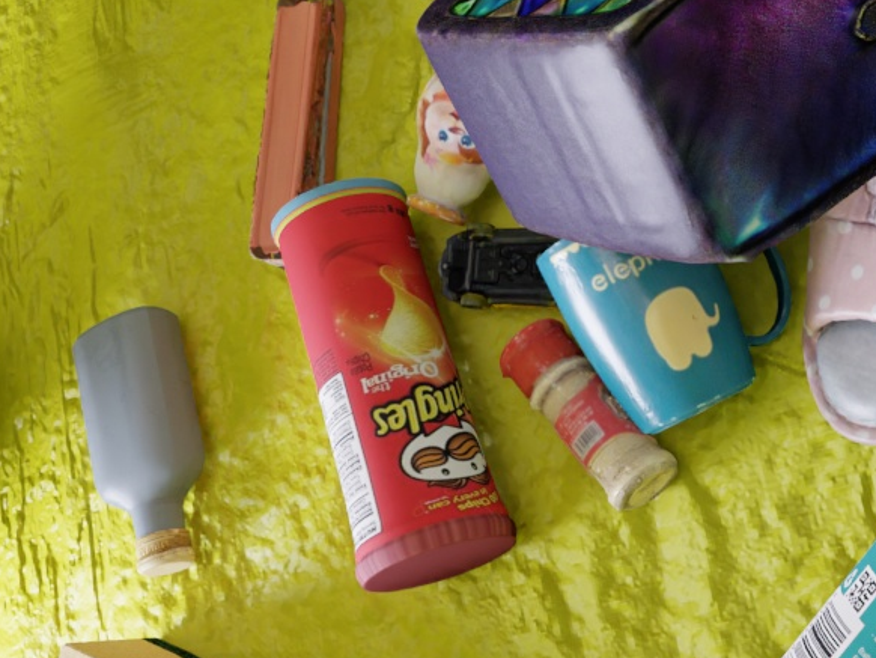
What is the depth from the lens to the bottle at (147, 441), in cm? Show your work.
Edge pixels: (121, 313), (171, 574)
True size across the view: about 16.6 cm
Size in pixels = sqrt((171 - 121)^2 + (574 - 313)^2) = 266 px
Focal length: about 1380 px
Depth = focal length * true size / size in pixels = 1380 * 16.6 / 266 = 86.1 cm
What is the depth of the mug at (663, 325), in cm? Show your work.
Edge pixels: (545, 282), (789, 282)
True size across the view: about 12.2 cm
Size in pixels = 789 - 545 = 244 px
Depth = focal length * true size / size in pixels = 1380 * 12.2 / 244 = 69.0 cm
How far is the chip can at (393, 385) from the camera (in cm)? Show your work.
Edge pixels: (315, 187), (445, 578)
True size across the view: about 22.7 cm
Size in pixels = sqrt((445 - 315)^2 + (578 - 187)^2) = 412 px
Depth = focal length * true size / size in pixels = 1380 * 22.7 / 412 = 76.0 cm
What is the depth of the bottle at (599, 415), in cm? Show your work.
Edge pixels: (517, 333), (656, 496)
True size across the view: about 11.2 cm
Size in pixels = sqrt((656 - 517)^2 + (496 - 333)^2) = 214 px
Depth = focal length * true size / size in pixels = 1380 * 11.2 / 214 = 72.2 cm
